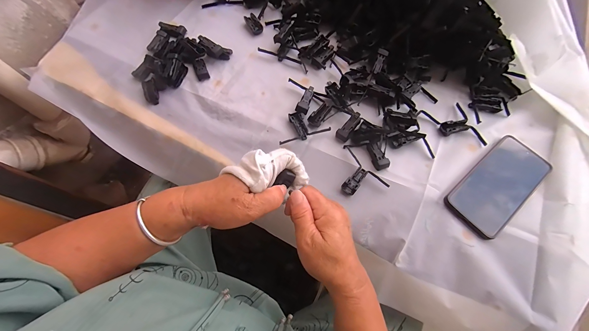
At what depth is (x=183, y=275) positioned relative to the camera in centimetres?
30.7

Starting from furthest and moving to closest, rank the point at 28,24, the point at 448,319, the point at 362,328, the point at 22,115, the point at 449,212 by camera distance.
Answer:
the point at 22,115, the point at 28,24, the point at 449,212, the point at 448,319, the point at 362,328

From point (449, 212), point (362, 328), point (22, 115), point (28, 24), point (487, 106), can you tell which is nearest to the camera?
point (362, 328)

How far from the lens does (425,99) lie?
43.4cm

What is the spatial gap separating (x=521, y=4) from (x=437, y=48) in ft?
0.352

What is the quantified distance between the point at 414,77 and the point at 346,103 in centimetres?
12.8

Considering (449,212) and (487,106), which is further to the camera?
(487,106)

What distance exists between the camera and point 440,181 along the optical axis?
14.29 inches

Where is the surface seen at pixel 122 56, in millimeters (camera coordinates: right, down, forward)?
(-309, -196, 450)

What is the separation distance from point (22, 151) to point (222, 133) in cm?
47.5

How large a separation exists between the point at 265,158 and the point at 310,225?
83 mm

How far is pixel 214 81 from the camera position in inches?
17.33

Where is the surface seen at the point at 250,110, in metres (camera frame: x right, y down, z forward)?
(-0.074, -0.093, 0.421)

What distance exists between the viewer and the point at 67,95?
0.426 metres

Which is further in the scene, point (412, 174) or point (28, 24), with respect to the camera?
point (28, 24)

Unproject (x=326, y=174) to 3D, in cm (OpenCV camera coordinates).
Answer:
(4.8, 1.4, 38.1)

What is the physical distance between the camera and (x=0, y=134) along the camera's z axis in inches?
21.13

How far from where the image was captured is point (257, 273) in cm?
47.9

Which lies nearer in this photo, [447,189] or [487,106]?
[447,189]

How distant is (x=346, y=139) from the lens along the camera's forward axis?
0.400 m

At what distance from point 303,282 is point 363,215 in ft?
0.711

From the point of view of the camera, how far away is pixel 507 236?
34.0cm

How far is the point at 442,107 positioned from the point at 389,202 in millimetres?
205
